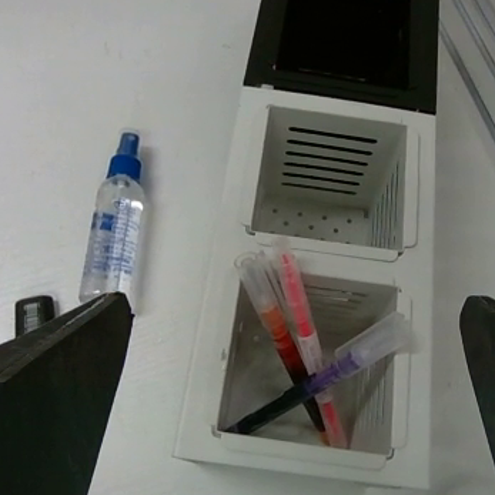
- is the gripper right of the slotted black-and-white three-compartment organizer located at column 333, row 159
(Y/N)
- N
- Along the gripper's pointing direction, would the slotted black-and-white three-compartment organizer located at column 333, row 159 lie beyond a 0.4 meters advance? (Y/N)
- N
